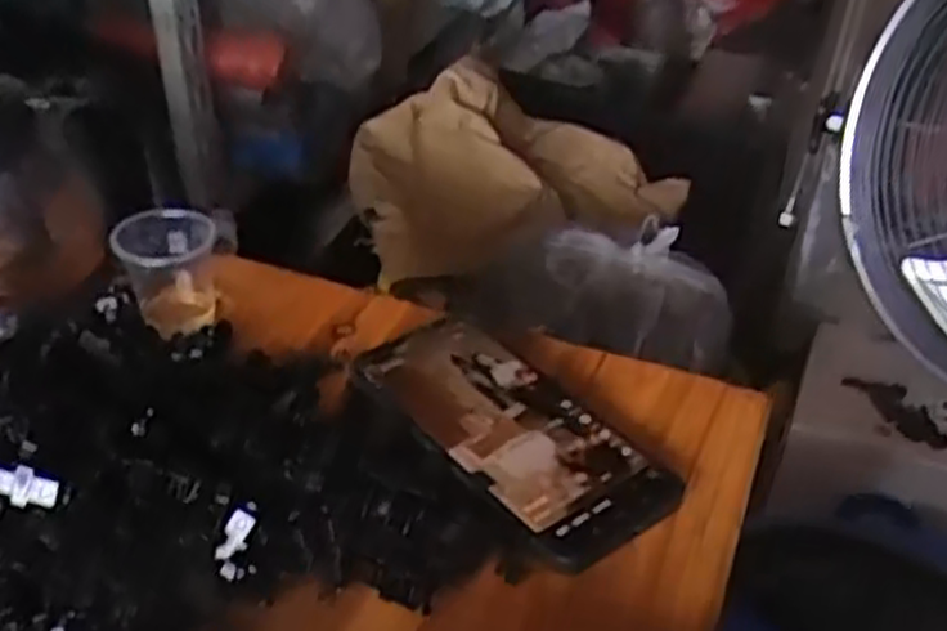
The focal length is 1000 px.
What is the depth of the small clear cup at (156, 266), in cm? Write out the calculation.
Edges: (164, 208), (164, 339)
Actual span across the line of sight ≈ 6.9 cm
Apparent span = 339 − 208 = 131 px
Distance = focal length × actual span ÷ apparent span = 1000 × 6.9 ÷ 131 = 52.7 cm
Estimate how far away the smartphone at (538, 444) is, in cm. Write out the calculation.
Edges: (414, 328), (630, 539)
Actual span across the line of sight ≈ 14.2 cm
Apparent span = √((630 − 414)² + (539 − 328)²) = 302 px
Distance = focal length × actual span ÷ apparent span = 1000 × 14.2 ÷ 302 = 47.0 cm
